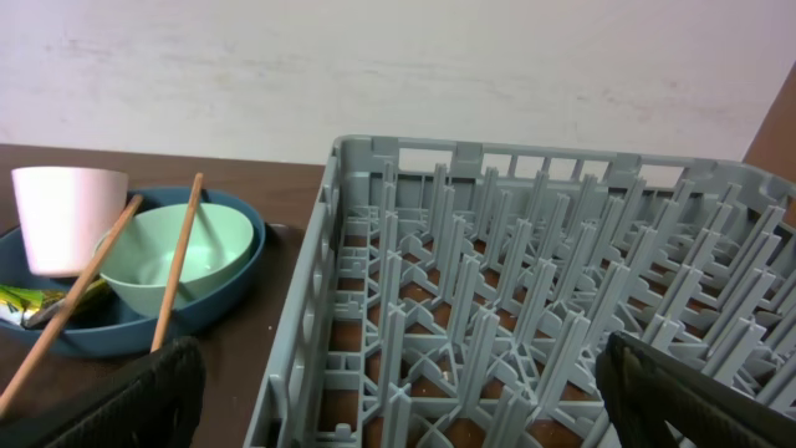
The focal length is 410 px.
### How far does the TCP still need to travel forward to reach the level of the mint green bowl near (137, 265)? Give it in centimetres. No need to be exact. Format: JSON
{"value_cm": 23}

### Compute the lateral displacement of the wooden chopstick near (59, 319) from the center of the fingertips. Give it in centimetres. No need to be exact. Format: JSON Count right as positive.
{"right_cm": -20}

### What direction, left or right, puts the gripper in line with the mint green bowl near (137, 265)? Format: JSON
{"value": "left"}

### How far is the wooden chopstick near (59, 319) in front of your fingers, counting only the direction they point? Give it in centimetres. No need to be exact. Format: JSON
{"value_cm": 12}

